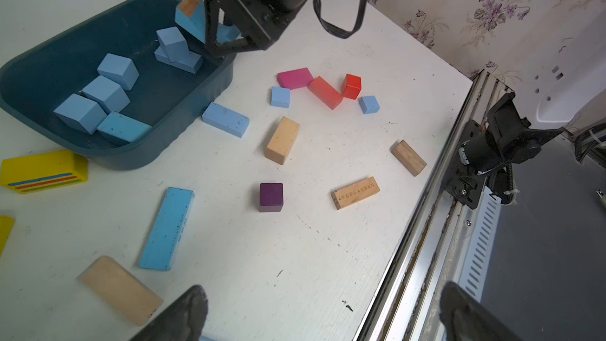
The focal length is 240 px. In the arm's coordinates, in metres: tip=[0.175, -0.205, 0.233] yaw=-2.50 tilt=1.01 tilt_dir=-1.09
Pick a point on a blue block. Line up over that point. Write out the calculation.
Blue block: at (171, 219)
Spot straight below the gripper: (279, 301)
Offset right in the picture ≈ -0.134 m
Offset up in the picture ≈ 0.079 m
Picture right, in the arm's axes = (cos(yaw), sin(yaw)) = (cos(-2.50), sin(-2.50)) = (-0.801, -0.598)
Picture up, in the arm's axes = (-sin(yaw), cos(yaw)) = (0.598, -0.801)
Move = offset right × picture right + offset up × picture up = -0.134 × (-0.801, -0.598) + 0.079 × (0.598, -0.801) = (0.155, 0.017) m
New position = tip + move = (0.175, -0.205) + (0.155, 0.017) = (0.330, -0.188) m
Length of the move = √(0.155² + 0.017²) = 0.156 m
Already lined up (within 0.02 m)? 0.156 ≥ 0.02, so no
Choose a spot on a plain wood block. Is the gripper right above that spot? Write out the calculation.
Plain wood block: at (119, 288)
Spot straight below the gripper: (279, 301)
Offset right in the picture ≈ -0.162 m
Offset up in the picture ≈ 0.010 m
Picture right, in the arm's axes = (cos(yaw), sin(yaw)) = (cos(-2.50), sin(-2.50)) = (-0.801, -0.598)
Picture up, in the arm's axes = (-sin(yaw), cos(yaw)) = (0.598, -0.801)
Move = offset right × picture right + offset up × picture up = -0.162 × (-0.801, -0.598) + 0.010 × (0.598, -0.801) = (0.136, 0.089) m
New position = tip + move = (0.175, -0.205) + (0.136, 0.089) = (0.311, -0.116) m
Length of the move = √(0.136² + 0.089²) = 0.163 m
Lined up (within 0.02 m)? 0.163 ≥ 0.02, so no
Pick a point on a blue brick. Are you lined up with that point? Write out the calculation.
Blue brick: at (220, 116)
Spot straight below the gripper: (279, 301)
Offset right in the picture ≈ -0.109 m
Offset up in the picture ≈ 0.224 m
Picture right, in the arm's axes = (cos(yaw), sin(yaw)) = (cos(-2.50), sin(-2.50)) = (-0.801, -0.598)
Picture up, in the arm's axes = (-sin(yaw), cos(yaw)) = (0.598, -0.801)
Move = offset right × picture right + offset up × picture up = -0.109 × (-0.801, -0.598) + 0.224 × (0.598, -0.801) = (0.221, -0.114) m
New position = tip + move = (0.175, -0.205) + (0.221, -0.114) = (0.396, -0.319) m
Length of the move = √(0.221² + (-0.114)²) = 0.249 m
Lined up (within 0.02 m)? 0.249 ≥ 0.02, so no
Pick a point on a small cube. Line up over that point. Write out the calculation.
Small cube: at (117, 68)
Spot straight below the gripper: (279, 301)
Offset right in the picture ≈ -0.244 m
Offset up in the picture ≈ 0.258 m
Picture right, in the arm's axes = (cos(yaw), sin(yaw)) = (cos(-2.50), sin(-2.50)) = (-0.801, -0.598)
Picture up, in the arm's axes = (-sin(yaw), cos(yaw)) = (0.598, -0.801)
Move = offset right × picture right + offset up × picture up = -0.244 × (-0.801, -0.598) + 0.258 × (0.598, -0.801) = (0.350, -0.061) m
New position = tip + move = (0.175, -0.205) + (0.350, -0.061) = (0.525, -0.266) m
Length of the move = √(0.350² + (-0.061)²) = 0.355 m
Already lined up (within 0.02 m)? 0.355 ≥ 0.02, so no
